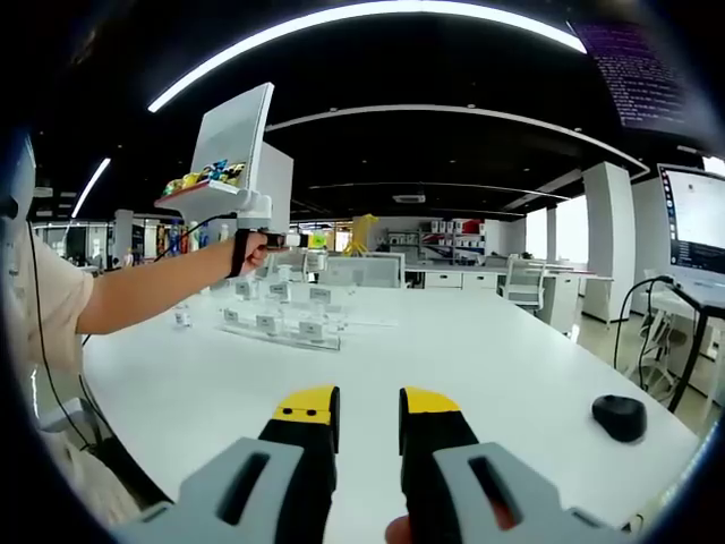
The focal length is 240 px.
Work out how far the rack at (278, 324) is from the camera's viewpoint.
48 centimeters
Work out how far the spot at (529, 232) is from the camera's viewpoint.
483 centimeters
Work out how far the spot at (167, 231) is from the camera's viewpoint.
113 centimeters
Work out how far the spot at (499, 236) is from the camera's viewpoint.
514 centimeters
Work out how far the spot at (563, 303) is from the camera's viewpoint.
213 centimeters
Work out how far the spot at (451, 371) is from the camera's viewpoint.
36 centimeters
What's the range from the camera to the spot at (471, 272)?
237 centimeters
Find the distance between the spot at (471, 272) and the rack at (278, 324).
227 centimeters
